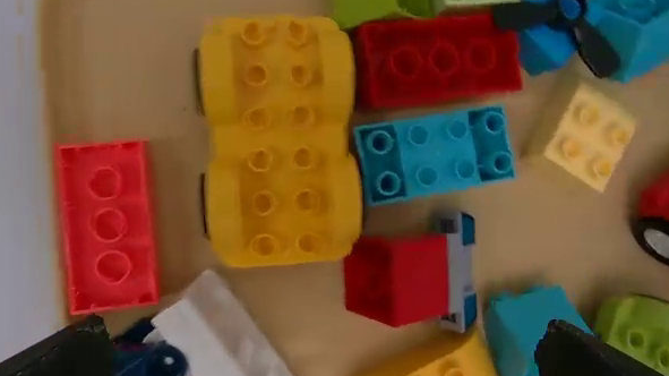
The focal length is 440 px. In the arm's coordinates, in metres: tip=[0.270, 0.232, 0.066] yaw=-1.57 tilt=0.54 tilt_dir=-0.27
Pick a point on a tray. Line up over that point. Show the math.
Tray: at (119, 20)
Going straight down, the gripper lands at: (288, 278)
Error right in the image ≈ -0.070 m
Error up in the image ≈ 0.108 m
Image right, in the arm's axes = (cos(yaw), sin(yaw)) = (cos(-1.57), sin(-1.57)) = (0.001, -1.000)
Image up, in the arm's axes = (-sin(yaw), cos(yaw)) = (1.000, 0.001)
Move = error right × image right + error up × image up = -0.070 × (0.001, -1.000) + 0.108 × (1.000, 0.001) = (0.108, 0.070) m
Target = tip + move = (0.270, 0.232) + (0.108, 0.070) = (0.378, 0.302) m
Length of the move = √(0.108² + 0.070²) = 0.129 m
Lined up to begin with (within 0.02 m)? 0.129 ≥ 0.02, so no
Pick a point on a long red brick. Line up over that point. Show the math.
Long red brick: at (439, 60)
Going straight down, the gripper lands at: (288, 278)
Error right in the image ≈ 0.060 m
Error up in the image ≈ 0.090 m
Image right, in the arm's axes = (cos(yaw), sin(yaw)) = (cos(-1.57), sin(-1.57)) = (0.001, -1.000)
Image up, in the arm's axes = (-sin(yaw), cos(yaw)) = (1.000, 0.001)
Move = error right × image right + error up × image up = 0.060 × (0.001, -1.000) + 0.090 × (1.000, 0.001) = (0.090, -0.060) m
Target = tip + move = (0.270, 0.232) + (0.090, -0.060) = (0.360, 0.172) m
Length of the move = √(0.090² + (-0.060)²) = 0.108 m
Lined up to begin with (within 0.02 m)? 0.108 ≥ 0.02, so no
